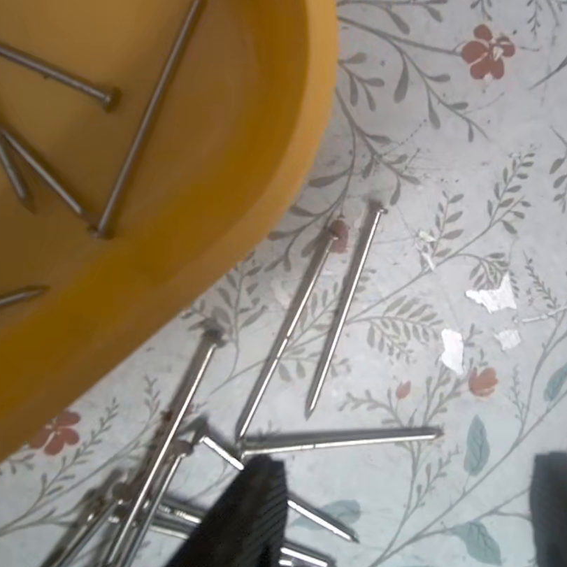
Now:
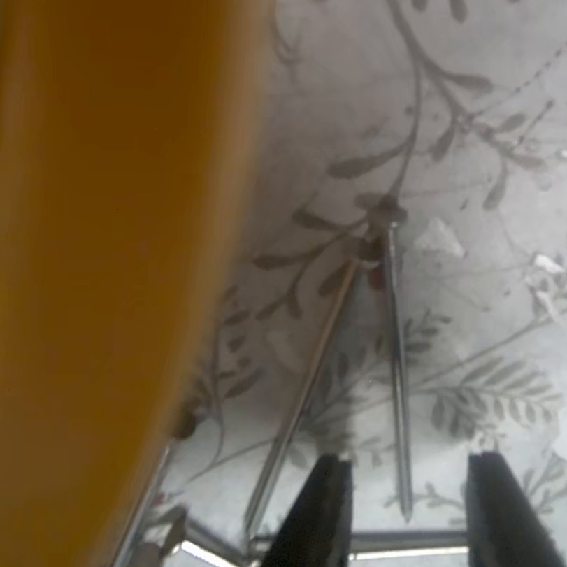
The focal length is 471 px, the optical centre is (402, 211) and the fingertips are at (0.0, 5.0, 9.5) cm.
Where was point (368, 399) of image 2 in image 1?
[328, 326]
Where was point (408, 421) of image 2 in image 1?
[353, 342]
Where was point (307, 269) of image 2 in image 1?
[296, 240]
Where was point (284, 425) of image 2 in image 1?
[276, 347]
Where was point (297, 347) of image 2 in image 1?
[287, 290]
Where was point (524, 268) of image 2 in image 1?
[414, 239]
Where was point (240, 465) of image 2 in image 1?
[245, 379]
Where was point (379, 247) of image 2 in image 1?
[337, 227]
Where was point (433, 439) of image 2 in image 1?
[369, 355]
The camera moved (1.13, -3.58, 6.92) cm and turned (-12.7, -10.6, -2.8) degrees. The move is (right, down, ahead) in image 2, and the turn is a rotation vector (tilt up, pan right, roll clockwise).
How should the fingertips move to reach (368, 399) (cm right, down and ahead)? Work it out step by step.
Same point in image 1: (328, 326)
Lens distortion: small
Without the rotation = (328, 326) rotated by (12.7, 10.6, 2.8) degrees = (414, 217)
Shift in y = 217 − 399 = -182 px
Pixels from centre = 217 − 211 = 6 px
Depth = (focal length × move down − pixels from centre × move ahead) / shift = (471 × (-3.58) − 6 × 6.92) / (-182) = (-1686.18 − 41.52) / (-182) = -1727.7 / (-182) = 9.5 cm
Right of the camera ≈ -0.7 cm
Down from the camera ≈ 3.6 cm
Offset = (right, down, depth) − fingertips = (-0.7, 3.6, 9.5) − (0.0, 5.0, 9.5) = (-0.7, -1.4, 0.0) cm
Is that point where the fingertips would close? maybe
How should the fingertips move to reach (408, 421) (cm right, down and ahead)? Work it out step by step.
Same point in image 1: (353, 342)
Lens distortion: small
Without the rotation = (353, 342) rotated by (12.7, 10.6, 2.8) degrees = (437, 234)
Shift in y = 234 − 421 = -187 px
Pixels from centre = 234 − 211 = 23 px
Depth = (focal length × move down − pixels from centre × move ahead) / shift = (471 × (-3.58) − 23 × 6.92) / (-187) = (-1686.18 − 159.16) / (-187) = -1845.34 / (-187) = 9.9 cm
Right of the camera ≈ 0.1 cm
Down from the camera ≈ 4.1 cm
Offset = (right, down, depth) − fingertips = (0.1, 4.1, 9.9) − (0.0, 5.0, 9.5) = (0.1, -0.9, 0.4) cm
Is that point where the fingertips would close? maybe
